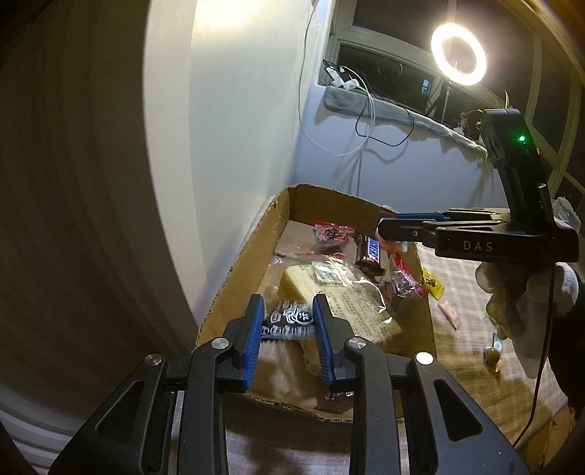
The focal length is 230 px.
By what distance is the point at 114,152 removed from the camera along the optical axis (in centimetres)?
7.4

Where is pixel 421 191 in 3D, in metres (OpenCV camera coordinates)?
(0.485, -0.184, 0.699)

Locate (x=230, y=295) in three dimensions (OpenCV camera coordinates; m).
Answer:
(-0.045, 0.041, 0.168)

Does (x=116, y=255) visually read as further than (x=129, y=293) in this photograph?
No

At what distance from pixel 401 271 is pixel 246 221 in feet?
0.679

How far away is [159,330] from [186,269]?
125 millimetres

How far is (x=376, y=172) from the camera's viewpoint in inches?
27.68

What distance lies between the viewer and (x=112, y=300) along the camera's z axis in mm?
181

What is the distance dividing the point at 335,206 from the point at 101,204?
0.276 meters

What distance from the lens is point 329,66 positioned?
2.029 ft

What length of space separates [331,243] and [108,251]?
226 mm

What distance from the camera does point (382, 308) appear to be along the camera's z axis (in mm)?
179

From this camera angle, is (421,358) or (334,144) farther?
(334,144)

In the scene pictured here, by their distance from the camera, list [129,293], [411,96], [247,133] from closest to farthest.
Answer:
1. [129,293]
2. [247,133]
3. [411,96]

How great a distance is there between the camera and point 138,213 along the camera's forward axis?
0.096 m

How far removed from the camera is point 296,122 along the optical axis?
503mm

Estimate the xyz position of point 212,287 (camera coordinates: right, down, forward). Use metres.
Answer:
(-0.075, 0.044, 0.210)

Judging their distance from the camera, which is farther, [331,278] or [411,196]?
[411,196]

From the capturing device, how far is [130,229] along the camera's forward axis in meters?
0.106

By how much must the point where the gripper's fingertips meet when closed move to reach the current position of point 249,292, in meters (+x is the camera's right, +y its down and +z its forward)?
(-0.037, 0.014, 0.080)

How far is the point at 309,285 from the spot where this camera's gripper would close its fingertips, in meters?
0.061

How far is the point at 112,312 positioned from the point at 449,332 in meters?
0.416

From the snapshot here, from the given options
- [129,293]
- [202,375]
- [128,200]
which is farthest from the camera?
[129,293]

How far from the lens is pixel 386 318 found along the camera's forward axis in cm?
16.9

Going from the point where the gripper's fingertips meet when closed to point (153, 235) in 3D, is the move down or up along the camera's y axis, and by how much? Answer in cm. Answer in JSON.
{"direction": "up", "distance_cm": 3.8}

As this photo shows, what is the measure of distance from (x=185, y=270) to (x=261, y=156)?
0.214 meters

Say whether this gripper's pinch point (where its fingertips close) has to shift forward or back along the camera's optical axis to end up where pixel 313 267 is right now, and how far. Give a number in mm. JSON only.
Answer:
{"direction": "forward", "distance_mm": 83}
